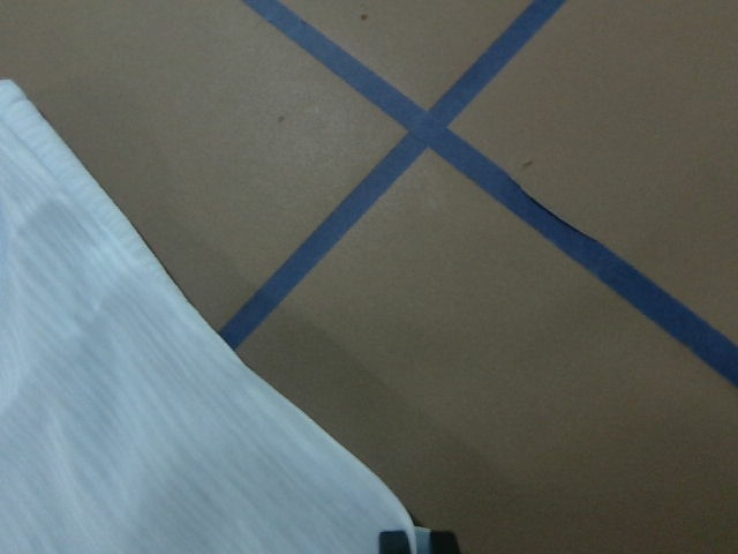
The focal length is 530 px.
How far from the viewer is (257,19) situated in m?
0.236

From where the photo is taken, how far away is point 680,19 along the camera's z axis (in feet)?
0.611

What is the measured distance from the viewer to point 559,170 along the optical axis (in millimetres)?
183

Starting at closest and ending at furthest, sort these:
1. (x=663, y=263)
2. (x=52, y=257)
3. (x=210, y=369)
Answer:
(x=663, y=263) < (x=210, y=369) < (x=52, y=257)

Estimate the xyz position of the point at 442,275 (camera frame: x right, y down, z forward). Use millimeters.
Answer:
(25, 0, 184)

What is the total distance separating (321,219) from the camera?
202 mm

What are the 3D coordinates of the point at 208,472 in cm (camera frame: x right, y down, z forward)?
(-5.6, 6.8, 18.4)

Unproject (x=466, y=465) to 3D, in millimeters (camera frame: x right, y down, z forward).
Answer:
(30, 59, 166)

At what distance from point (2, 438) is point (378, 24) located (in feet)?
0.720

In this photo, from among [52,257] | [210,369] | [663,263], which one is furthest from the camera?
[52,257]

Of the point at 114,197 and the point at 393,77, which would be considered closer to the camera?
the point at 393,77

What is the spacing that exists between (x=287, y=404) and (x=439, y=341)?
5.6 centimetres

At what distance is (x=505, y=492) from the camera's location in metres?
0.162

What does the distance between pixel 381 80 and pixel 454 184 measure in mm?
55

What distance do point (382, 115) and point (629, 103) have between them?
0.088 meters

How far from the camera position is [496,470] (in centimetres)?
16.4

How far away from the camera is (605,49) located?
190 millimetres

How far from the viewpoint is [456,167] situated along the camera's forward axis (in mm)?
193

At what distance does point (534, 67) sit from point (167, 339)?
168 millimetres

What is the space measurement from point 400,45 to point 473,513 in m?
0.173

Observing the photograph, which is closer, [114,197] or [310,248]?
[310,248]

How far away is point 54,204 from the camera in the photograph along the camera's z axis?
0.221 metres
